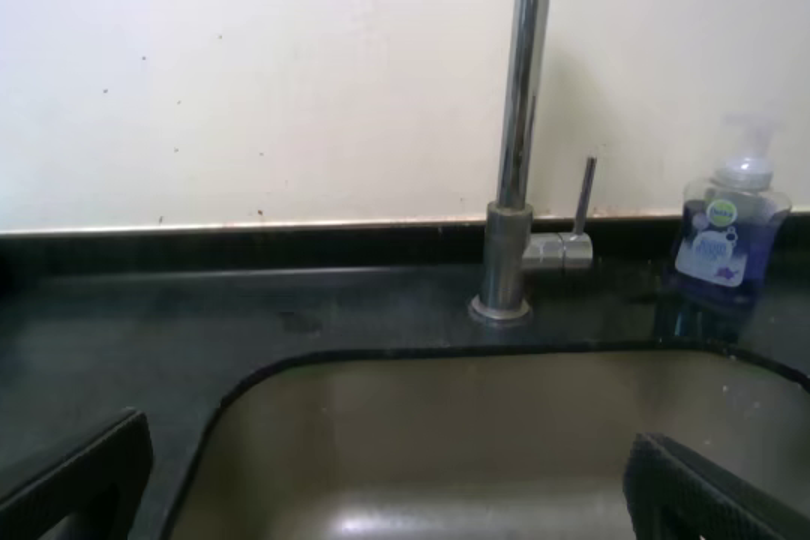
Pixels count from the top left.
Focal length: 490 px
If a robot asked for the item further right, in the camera's view, chose wrongly, which did it take, the blue soap bottle at (x=728, y=225) or the faucet at (x=513, y=165)?
=> the faucet
Sweeping your eyes left to right across the picture, which one do you see second, the blue soap bottle at (x=728, y=225) or the faucet at (x=513, y=165)?
=> the blue soap bottle
